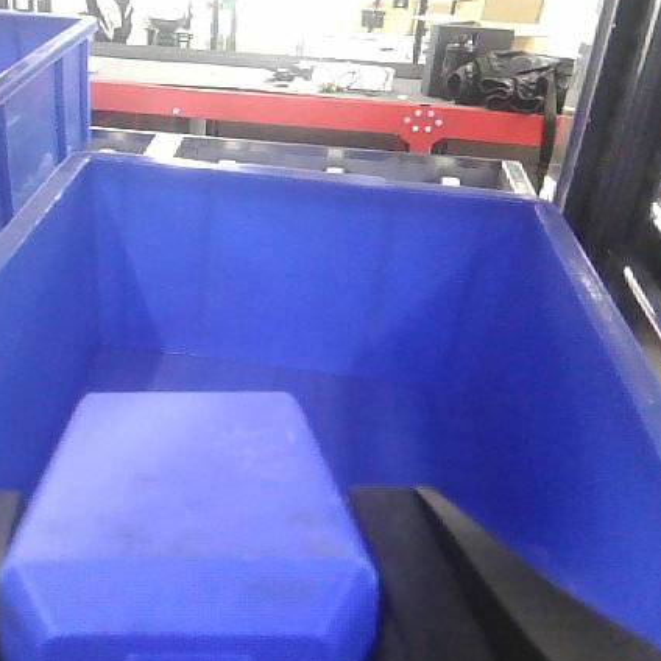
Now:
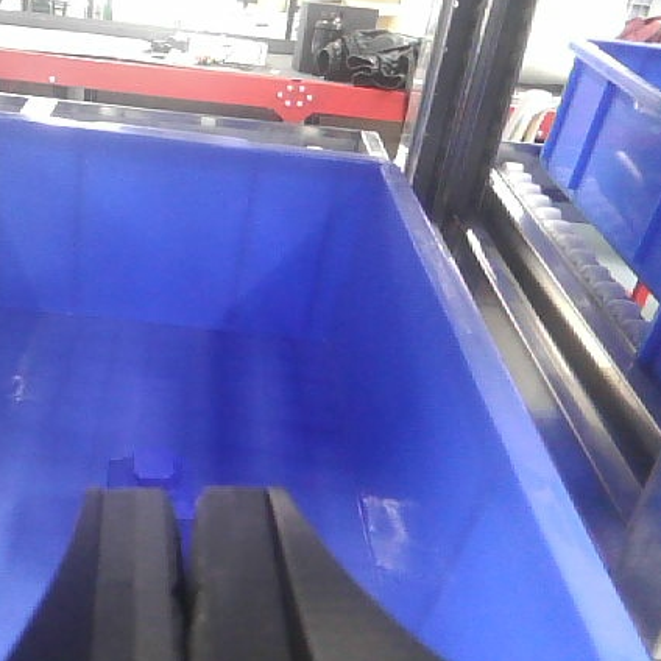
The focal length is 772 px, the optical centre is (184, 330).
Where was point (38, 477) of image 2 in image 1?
hidden
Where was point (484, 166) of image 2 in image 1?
[643, 197]
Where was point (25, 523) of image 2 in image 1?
hidden
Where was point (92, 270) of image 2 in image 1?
[218, 311]
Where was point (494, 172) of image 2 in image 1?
[656, 205]
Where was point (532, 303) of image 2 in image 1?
out of view
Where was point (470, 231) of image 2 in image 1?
[627, 269]
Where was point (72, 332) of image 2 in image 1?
[196, 375]
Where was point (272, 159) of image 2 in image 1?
[411, 198]
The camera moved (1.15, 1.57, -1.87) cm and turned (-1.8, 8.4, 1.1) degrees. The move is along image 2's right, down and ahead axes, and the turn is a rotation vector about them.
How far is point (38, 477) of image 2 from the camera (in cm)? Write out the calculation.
Match in image 1: hidden, so can't triangulate
Depth by eye ≈ 50.9 cm
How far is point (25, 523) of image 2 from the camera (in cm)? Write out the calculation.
Match in image 1: hidden, so can't triangulate
Depth by eye ≈ 47.7 cm
